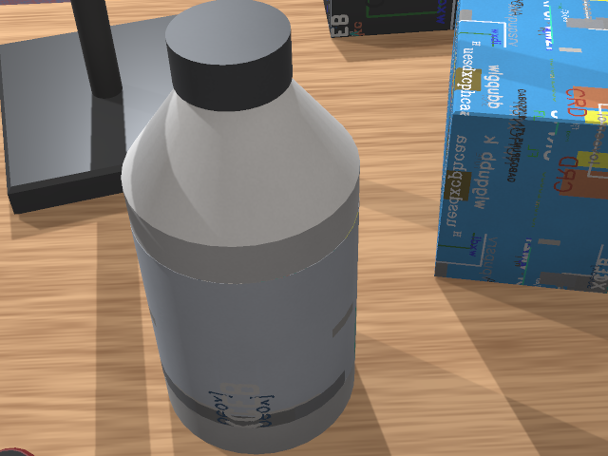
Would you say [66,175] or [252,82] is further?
[66,175]

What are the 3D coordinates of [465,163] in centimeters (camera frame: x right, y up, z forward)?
(5.4, 2.1, 29.1)

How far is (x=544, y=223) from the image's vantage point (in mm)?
303

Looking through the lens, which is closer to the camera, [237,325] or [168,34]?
[168,34]

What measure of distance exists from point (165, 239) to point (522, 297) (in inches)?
6.17

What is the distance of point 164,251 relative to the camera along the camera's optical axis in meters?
0.222

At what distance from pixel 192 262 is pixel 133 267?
0.410 ft

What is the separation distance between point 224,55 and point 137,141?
0.046m

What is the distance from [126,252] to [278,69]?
16.0 centimetres

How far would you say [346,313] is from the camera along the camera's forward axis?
255mm

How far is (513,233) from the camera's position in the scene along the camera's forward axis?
308 mm

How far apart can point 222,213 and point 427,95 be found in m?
0.227

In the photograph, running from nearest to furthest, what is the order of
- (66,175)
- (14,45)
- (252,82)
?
1. (252,82)
2. (66,175)
3. (14,45)

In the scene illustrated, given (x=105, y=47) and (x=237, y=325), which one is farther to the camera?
(x=105, y=47)

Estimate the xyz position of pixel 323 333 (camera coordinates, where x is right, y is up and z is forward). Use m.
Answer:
(0.006, -0.030, 0.248)

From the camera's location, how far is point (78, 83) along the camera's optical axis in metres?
0.405

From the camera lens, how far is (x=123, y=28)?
439 millimetres

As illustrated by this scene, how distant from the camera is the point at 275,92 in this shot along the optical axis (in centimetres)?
20.8

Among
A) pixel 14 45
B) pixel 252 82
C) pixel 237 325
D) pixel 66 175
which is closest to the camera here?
pixel 252 82

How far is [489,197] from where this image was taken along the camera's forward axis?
0.299 metres

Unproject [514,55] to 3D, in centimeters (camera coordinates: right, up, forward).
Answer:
(7.3, 5.9, 30.0)

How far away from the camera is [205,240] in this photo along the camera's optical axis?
21.3 cm

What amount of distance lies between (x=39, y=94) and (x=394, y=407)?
223 millimetres
